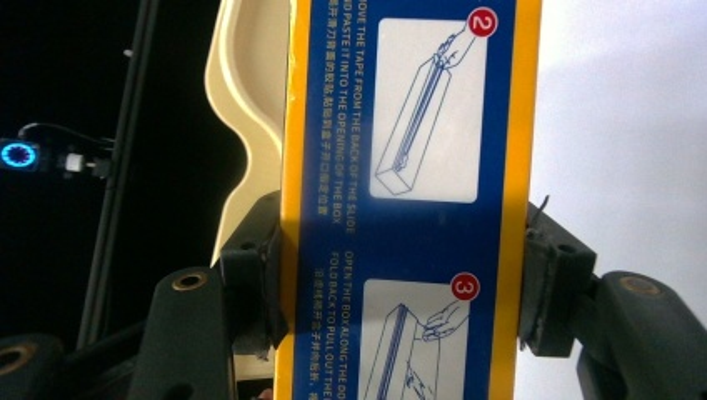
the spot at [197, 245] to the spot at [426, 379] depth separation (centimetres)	97
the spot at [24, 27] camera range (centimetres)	84
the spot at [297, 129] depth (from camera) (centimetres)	8
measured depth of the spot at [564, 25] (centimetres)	24
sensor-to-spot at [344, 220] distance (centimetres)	8
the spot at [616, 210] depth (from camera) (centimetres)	20
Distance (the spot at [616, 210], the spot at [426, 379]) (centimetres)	17
